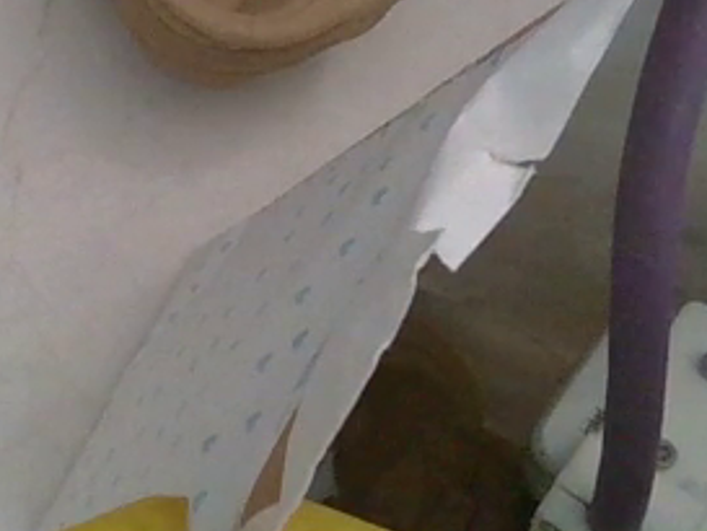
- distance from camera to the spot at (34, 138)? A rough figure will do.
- Roughly 335 millimetres.
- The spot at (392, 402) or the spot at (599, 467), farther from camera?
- The spot at (392, 402).
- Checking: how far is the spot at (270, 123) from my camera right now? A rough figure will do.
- Roughly 365 millimetres.
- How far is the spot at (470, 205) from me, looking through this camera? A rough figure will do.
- Roughly 85 millimetres.
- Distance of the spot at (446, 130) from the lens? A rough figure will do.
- Roughly 87 millimetres.
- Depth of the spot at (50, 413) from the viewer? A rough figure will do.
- Roughly 323 millimetres.
